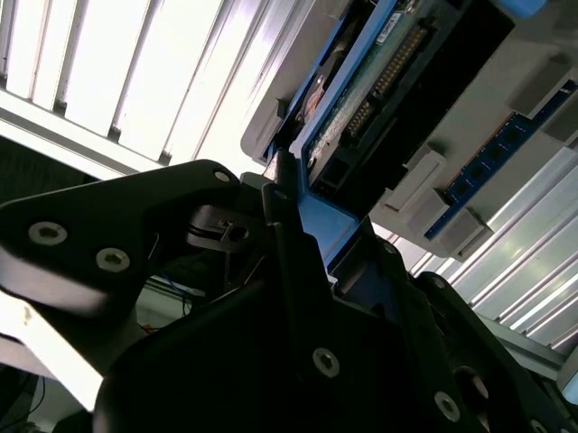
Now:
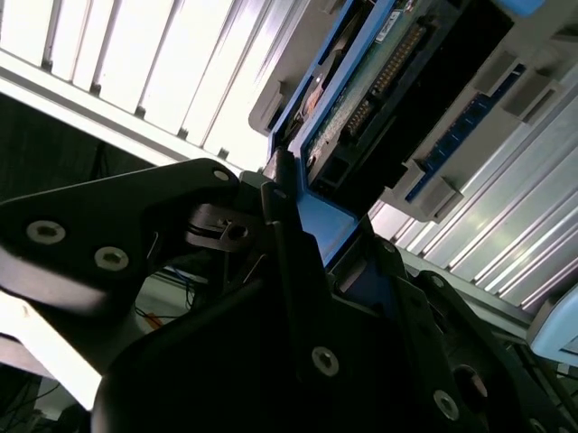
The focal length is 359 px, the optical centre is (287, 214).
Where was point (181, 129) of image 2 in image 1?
[164, 153]
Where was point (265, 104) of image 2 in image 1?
[261, 124]
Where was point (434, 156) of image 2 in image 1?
[460, 186]
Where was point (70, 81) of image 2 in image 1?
[30, 99]
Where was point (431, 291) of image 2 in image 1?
on the gripper
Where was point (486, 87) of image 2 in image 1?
[526, 108]
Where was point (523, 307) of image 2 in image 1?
[552, 346]
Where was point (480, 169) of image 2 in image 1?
[512, 197]
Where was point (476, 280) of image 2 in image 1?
[501, 318]
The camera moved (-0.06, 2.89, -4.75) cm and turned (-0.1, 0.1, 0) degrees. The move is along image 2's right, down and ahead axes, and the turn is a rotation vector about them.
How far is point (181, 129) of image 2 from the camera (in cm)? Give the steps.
Same point in image 1: (164, 153)
Lens distortion: small
With the camera's turn undone = (164, 153) rotated by (0.1, -0.1, 0) degrees = (163, 152)
Parallax in y = 152 - 129 = 23 px
Pixels from centre = 152 - 214 = -62 px
Depth = (focal length × move down - pixels from centre × move ahead) / parallax = (359 × 2.89 - (-62) × (-4.75)) / 23 = (1037.51 - 294.5) / 23 = 743.01 / 23 = 32.3 cm
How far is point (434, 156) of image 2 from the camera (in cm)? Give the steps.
Same point in image 1: (460, 186)
Lens distortion: small
With the camera's turn undone = (460, 186) rotated by (0.1, -0.1, 0) degrees = (459, 185)
Parallax in y = 185 - 156 = 29 px
Pixels from centre = 185 - 214 = -29 px
Depth = (focal length × move down - pixels from centre × move ahead) / parallax = (359 × 2.89 - (-29) × (-4.75)) / 29 = (1037.51 - 137.75) / 29 = 899.76 / 29 = 31.0 cm
